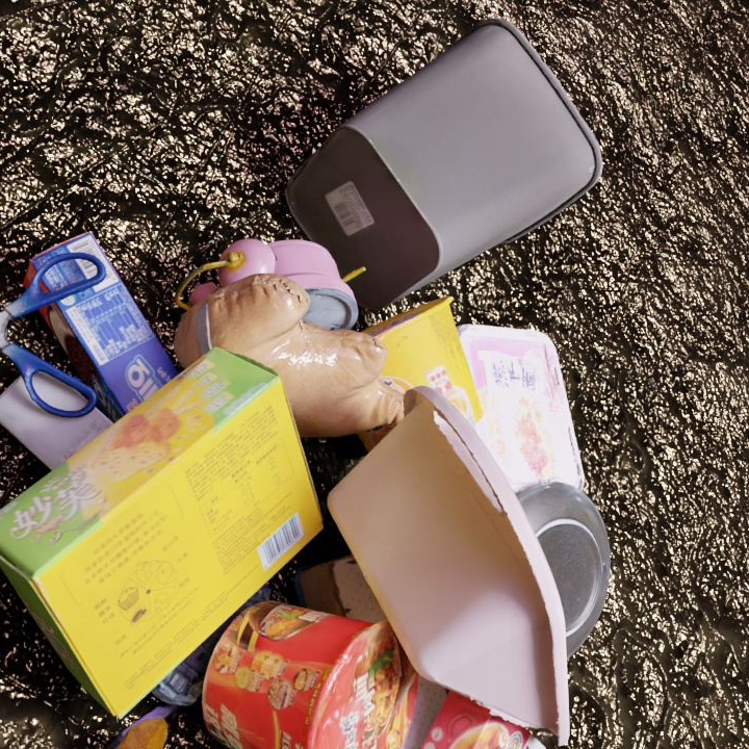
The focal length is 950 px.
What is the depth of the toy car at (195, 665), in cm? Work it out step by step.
Edge pixels: (158, 699), (271, 593)
Actual span ≈ 11.6 cm
Span in pixels = √((271 − 158)² + (699 − 593)²) = 155 px
Depth = focal length × actual span ÷ span in pixels = 950 × 11.6 ÷ 155 = 71.1 cm
